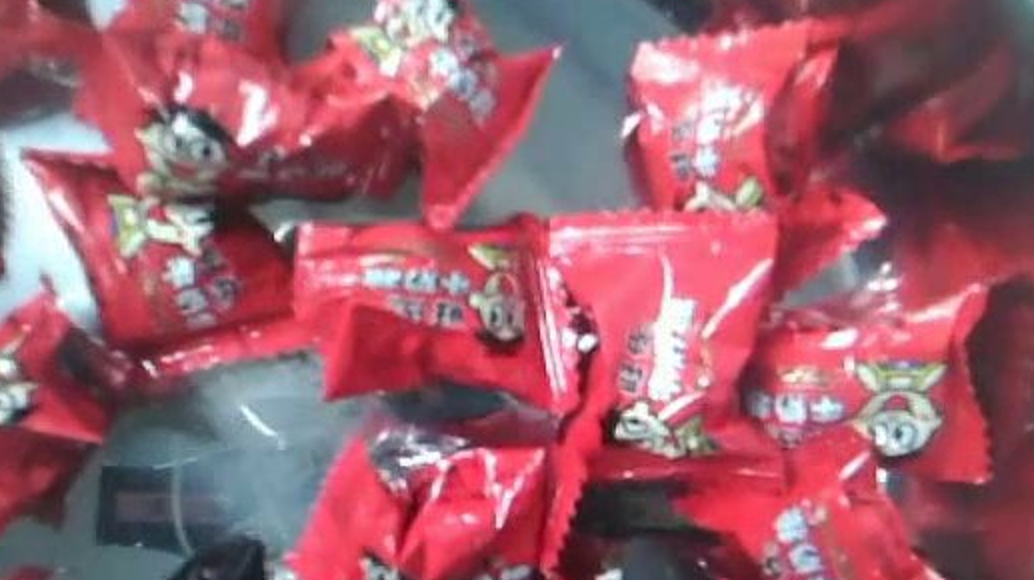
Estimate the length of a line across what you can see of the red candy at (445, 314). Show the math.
Physical size ≈ 3.7 cm
Edge pixels: (299, 314), (567, 314)
Size in pixels = 567 - 299 = 268 px
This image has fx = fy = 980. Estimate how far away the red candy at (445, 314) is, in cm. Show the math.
Distance from the camera = focal length · physical size / size in pixels = 980 · 3.7 / 268 = 13.5 cm
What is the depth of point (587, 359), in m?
0.14
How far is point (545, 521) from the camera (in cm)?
13.7
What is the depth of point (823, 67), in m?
0.13
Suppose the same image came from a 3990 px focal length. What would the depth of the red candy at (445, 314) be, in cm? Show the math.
Distance from the camera = focal length · physical size / size in pixels = 3990 · 3.7 / 268 = 55.1 cm
